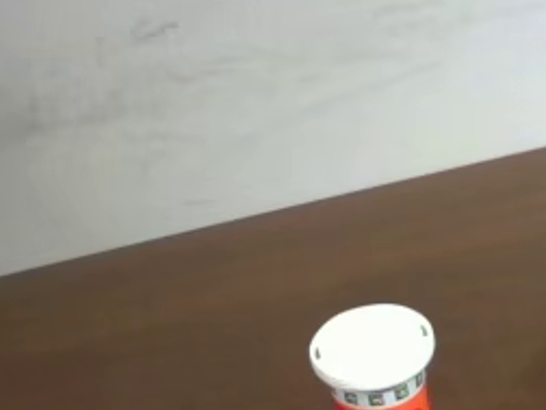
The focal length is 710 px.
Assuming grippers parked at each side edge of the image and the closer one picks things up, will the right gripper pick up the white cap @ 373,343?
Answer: yes
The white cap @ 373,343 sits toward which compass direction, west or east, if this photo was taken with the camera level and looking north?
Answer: east
